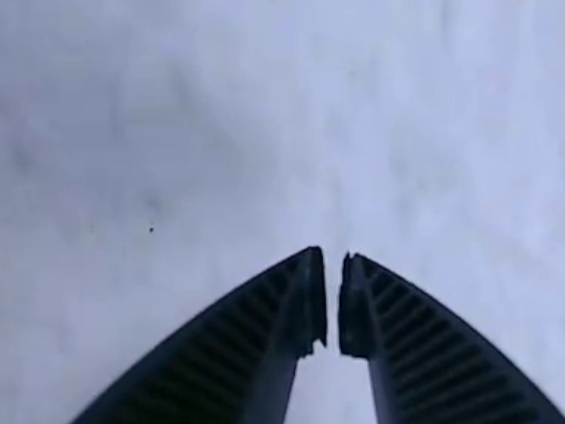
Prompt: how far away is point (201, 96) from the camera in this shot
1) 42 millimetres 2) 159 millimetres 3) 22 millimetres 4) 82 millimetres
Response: 2

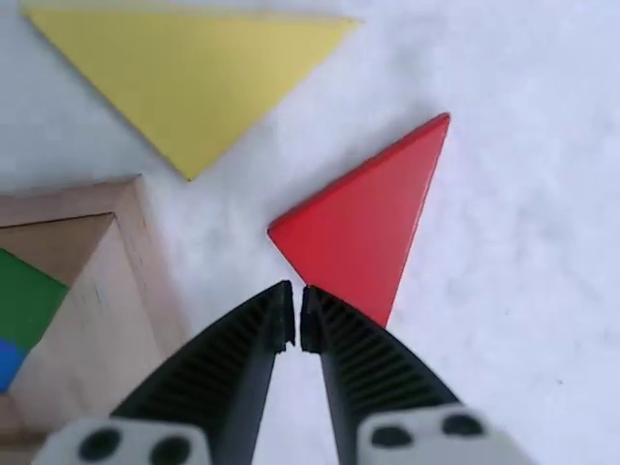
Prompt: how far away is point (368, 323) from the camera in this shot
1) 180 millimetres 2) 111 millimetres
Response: 2

